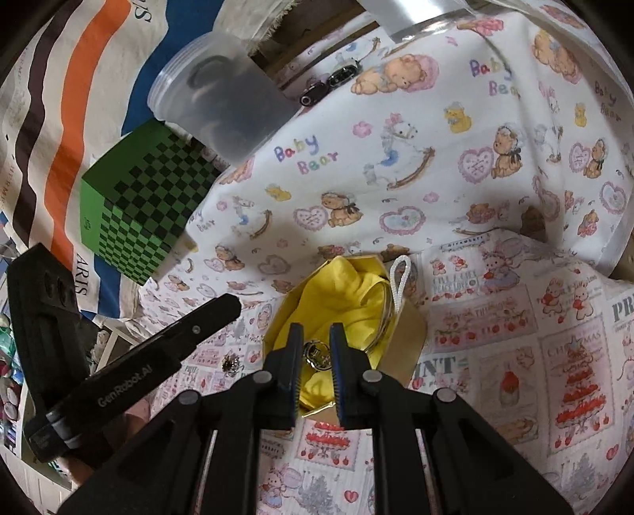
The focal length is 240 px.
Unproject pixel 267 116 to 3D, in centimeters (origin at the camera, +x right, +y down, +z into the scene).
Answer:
(-3.6, -11.3, 15.4)

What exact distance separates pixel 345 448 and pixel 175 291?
328 millimetres

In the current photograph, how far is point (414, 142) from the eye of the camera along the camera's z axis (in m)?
0.117

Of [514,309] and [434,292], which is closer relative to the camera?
[514,309]

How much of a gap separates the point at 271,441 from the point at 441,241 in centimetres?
22.3

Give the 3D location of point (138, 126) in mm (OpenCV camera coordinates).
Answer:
(-234, -186, 215)

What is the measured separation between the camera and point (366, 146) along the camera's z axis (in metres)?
0.126

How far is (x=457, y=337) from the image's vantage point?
130mm

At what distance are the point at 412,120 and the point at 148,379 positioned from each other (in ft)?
0.591

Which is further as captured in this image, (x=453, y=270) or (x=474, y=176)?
(x=453, y=270)

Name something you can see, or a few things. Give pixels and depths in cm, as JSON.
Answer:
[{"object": "small silver trinket", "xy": [316, 355], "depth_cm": 17.8}]

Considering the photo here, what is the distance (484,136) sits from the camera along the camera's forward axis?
103mm

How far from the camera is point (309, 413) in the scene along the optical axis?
4.85 inches

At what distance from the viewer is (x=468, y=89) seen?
0.275ft

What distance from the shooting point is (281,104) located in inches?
6.20

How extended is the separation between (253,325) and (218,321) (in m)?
0.162

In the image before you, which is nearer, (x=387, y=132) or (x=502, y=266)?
(x=387, y=132)

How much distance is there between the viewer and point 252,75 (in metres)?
0.137
